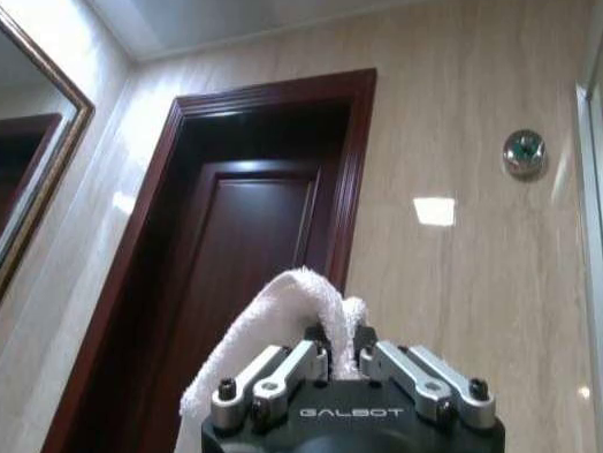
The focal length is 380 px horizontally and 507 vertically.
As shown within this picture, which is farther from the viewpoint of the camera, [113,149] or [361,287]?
[113,149]

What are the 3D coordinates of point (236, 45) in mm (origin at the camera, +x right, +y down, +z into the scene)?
(-258, -540, 1487)

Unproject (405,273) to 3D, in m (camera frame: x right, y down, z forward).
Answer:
(0.241, 0.081, 0.855)

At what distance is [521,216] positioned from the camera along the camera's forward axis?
794 mm

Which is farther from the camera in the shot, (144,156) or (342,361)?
(144,156)

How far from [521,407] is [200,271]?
3.116ft

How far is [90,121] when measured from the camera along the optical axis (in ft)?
5.124

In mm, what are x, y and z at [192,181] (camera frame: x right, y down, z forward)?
(-410, -129, 1433)

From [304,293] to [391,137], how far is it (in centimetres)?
87.4

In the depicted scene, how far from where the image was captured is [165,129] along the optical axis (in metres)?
1.423

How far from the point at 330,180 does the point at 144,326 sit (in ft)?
2.312

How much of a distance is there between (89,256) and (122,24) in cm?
76.9

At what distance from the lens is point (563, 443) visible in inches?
24.56

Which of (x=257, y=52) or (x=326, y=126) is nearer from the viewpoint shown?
(x=326, y=126)

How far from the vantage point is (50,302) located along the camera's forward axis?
1.335 m

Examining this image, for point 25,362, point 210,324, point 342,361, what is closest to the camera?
point 342,361

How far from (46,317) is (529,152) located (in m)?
1.514

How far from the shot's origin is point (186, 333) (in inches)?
46.35

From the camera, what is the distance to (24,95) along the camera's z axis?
148.6 centimetres

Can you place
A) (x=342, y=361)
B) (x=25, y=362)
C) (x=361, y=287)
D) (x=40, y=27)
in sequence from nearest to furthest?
(x=342, y=361) < (x=361, y=287) < (x=25, y=362) < (x=40, y=27)

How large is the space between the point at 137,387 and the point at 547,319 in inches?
43.66

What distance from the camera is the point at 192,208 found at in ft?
4.542

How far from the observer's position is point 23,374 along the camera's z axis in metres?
1.257
